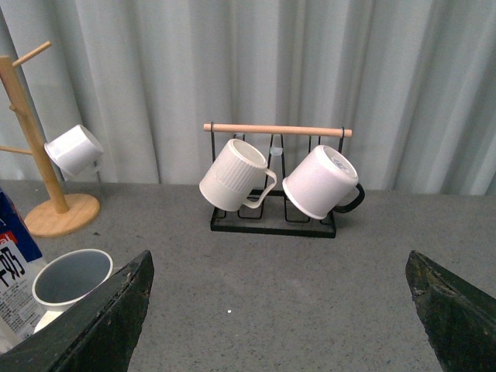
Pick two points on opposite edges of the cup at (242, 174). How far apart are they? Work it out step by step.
Physical size ≈ 11.4 cm
Opposite edges: (219, 208), (259, 152)
Apparent size = √((259 - 219)² + (208 - 152)²) = 69 px
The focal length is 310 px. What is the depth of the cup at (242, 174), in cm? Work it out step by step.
Depth = focal length · physical size / apparent size = 310 · 11.4 / 69 = 51.2 cm
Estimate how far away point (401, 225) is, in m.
0.577
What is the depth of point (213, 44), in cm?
55.0
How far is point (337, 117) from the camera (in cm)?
62.0
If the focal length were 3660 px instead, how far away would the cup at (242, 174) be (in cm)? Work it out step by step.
Depth = focal length · physical size / apparent size = 3660 · 11.4 / 69 = 604.7 cm
